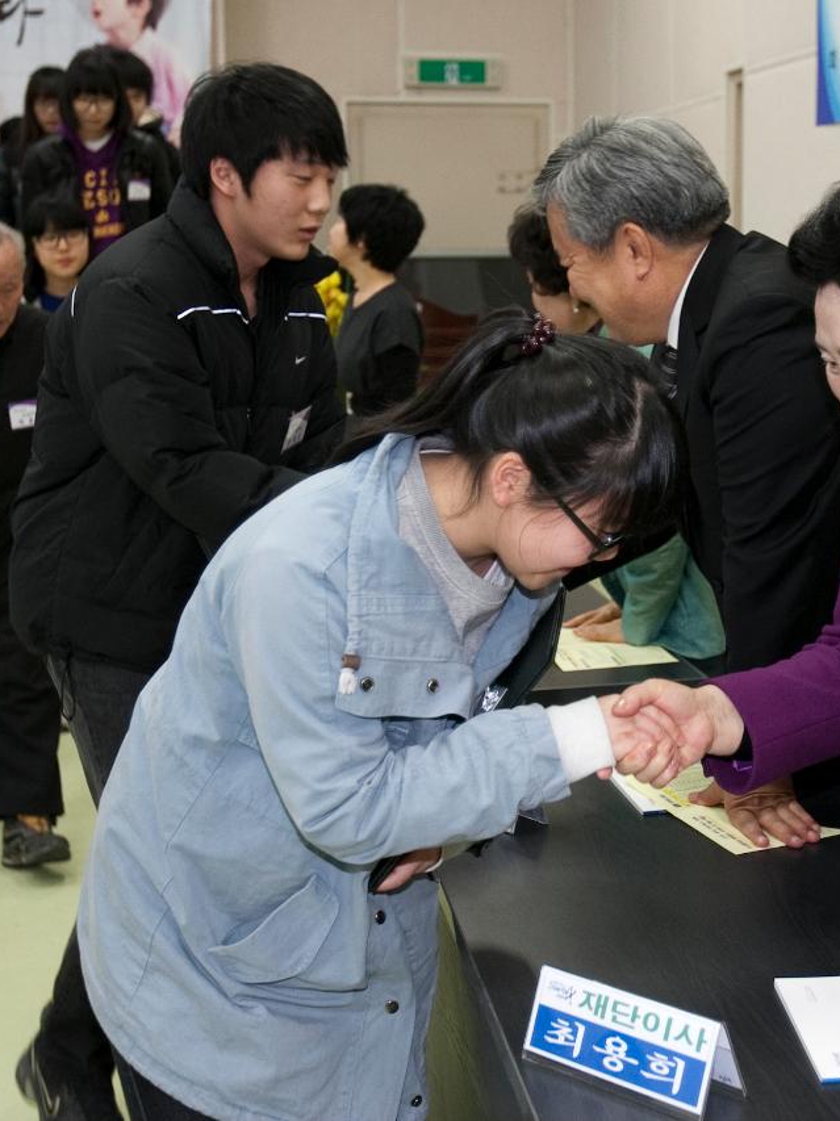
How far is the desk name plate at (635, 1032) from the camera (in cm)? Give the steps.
Edge pixels: (531, 1009), (715, 1070)
Physical span ~ 16.9 cm
Span in the image = sqrt((715 - 531)**2 + (1070 - 1009)**2) = 194 px
Focal length ~ 1520 px
Distance from the camera = focal length * physical span / span in the image = 1520 * 16.9 / 194 = 132.4 cm
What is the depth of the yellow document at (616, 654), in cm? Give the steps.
Edge pixels: (559, 639), (678, 663)
Physical span ~ 21.1 cm
Span in the image = sqrt((678 - 559)**2 + (663 - 639)**2) = 121 px
Distance from the camera = focal length * physical span / span in the image = 1520 * 21.1 / 121 = 265.1 cm
